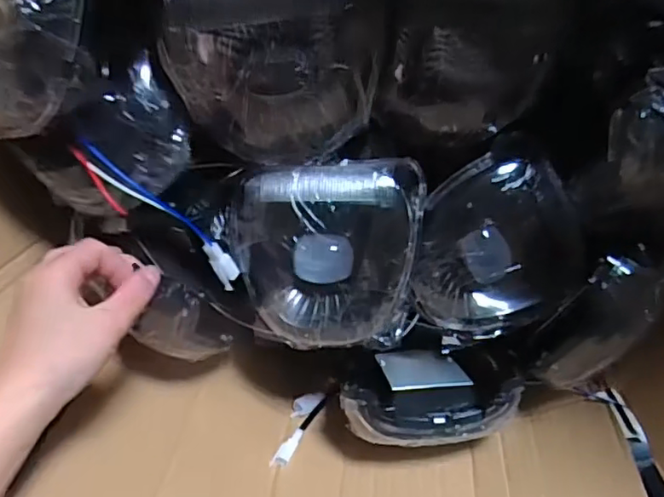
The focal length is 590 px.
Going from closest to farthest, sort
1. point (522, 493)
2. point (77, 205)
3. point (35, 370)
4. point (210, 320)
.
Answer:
1. point (35, 370)
2. point (77, 205)
3. point (522, 493)
4. point (210, 320)

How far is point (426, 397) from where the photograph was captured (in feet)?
1.435

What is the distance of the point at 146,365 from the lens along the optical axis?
444mm

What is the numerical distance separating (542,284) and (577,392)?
0.110 m

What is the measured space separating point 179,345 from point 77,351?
0.298 ft

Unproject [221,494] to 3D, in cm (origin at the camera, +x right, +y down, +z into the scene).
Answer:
(-7.8, 17.4, 41.5)

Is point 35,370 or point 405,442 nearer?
point 35,370

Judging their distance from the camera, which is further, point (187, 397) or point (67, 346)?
point (187, 397)

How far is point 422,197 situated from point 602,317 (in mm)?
145

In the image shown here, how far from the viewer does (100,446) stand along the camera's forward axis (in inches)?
14.82

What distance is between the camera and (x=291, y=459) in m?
0.458

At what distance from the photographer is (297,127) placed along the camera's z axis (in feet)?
1.241

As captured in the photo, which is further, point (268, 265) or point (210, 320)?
point (210, 320)

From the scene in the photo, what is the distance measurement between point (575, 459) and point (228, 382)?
275mm

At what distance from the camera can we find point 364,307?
0.403m

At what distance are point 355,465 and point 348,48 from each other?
1.036ft

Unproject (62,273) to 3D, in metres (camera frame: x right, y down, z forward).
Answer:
(-0.145, 0.013, 0.315)

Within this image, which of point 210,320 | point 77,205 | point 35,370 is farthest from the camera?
point 210,320

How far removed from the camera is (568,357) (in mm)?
411

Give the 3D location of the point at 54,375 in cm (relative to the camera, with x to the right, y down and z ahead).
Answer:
(-14.1, 6.5, 29.7)

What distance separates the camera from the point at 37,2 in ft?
0.947

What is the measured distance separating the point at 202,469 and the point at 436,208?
0.250 m

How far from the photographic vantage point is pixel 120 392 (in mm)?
411
